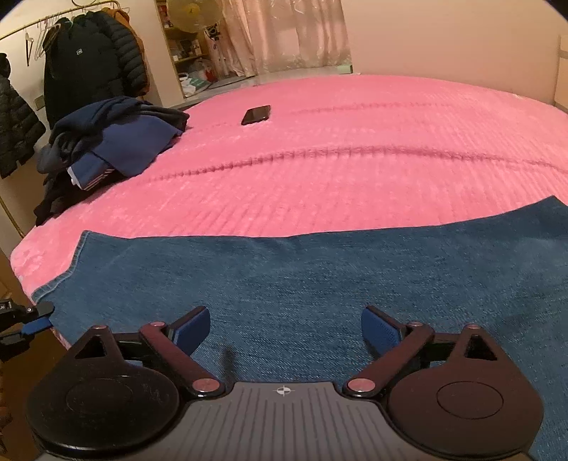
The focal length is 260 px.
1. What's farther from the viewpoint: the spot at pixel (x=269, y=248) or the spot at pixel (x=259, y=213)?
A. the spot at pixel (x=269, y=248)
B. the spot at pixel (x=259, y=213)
B. the spot at pixel (x=259, y=213)
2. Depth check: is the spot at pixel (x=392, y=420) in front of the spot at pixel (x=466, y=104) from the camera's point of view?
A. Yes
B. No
A. Yes
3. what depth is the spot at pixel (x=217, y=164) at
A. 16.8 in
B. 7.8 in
A. 16.8 in
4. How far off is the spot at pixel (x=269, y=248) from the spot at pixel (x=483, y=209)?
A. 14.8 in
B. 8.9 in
B. 8.9 in
